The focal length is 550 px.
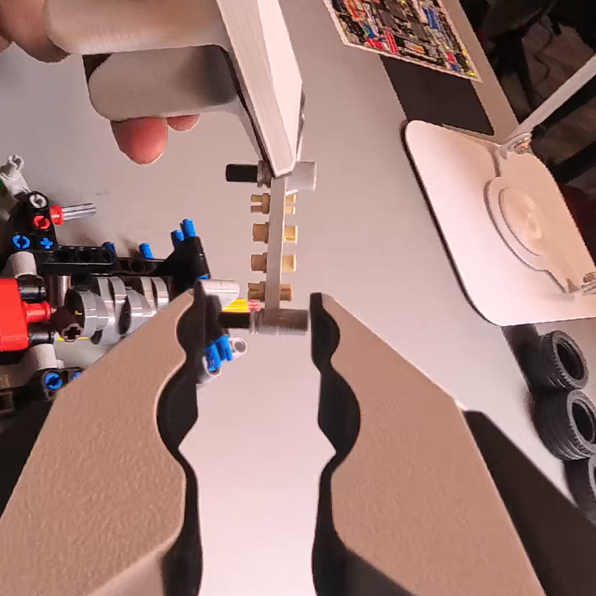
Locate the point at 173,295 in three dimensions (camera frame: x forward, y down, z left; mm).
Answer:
(200, 1, 48)

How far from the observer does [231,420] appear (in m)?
0.222

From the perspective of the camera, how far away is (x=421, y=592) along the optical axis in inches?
2.47

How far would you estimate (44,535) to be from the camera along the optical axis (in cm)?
6.6

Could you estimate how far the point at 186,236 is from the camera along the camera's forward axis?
202mm

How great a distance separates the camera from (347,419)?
0.323 ft

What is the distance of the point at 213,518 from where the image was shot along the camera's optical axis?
0.198 meters

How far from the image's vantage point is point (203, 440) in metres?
0.210

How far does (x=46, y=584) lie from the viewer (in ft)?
0.198

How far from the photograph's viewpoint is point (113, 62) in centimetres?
18.0
